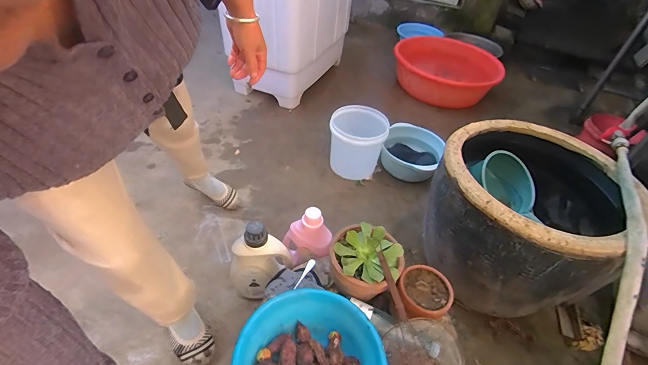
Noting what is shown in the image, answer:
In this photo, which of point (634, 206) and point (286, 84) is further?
point (286, 84)

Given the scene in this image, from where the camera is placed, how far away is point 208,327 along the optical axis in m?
0.932

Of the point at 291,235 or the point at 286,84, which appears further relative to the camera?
the point at 286,84

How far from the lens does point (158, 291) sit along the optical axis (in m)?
0.672

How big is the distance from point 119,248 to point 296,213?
77.6 cm

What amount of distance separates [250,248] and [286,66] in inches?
43.08

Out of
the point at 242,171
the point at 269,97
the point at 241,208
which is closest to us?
the point at 241,208

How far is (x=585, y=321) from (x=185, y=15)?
1359 millimetres

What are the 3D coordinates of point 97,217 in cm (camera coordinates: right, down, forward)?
(-37.5, 5.8, 52.8)

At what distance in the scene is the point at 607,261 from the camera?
26.78 inches

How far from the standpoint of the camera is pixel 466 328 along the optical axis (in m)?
1.003

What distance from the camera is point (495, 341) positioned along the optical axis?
990 mm

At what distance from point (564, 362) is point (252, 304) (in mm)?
948

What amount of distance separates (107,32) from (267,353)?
0.654 m

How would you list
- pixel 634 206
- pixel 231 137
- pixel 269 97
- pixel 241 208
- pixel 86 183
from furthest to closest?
pixel 269 97, pixel 231 137, pixel 241 208, pixel 634 206, pixel 86 183

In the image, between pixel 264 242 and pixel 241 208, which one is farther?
pixel 241 208

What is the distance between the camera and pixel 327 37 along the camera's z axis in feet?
6.333

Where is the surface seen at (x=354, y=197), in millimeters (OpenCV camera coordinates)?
(137, 68, 1435)

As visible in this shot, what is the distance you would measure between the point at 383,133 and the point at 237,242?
789mm

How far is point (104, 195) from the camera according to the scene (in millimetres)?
551

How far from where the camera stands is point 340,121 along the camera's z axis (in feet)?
4.494

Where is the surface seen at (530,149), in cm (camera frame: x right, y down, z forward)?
(70.1, -11.3, 108.1)

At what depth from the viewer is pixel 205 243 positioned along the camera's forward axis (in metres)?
1.163
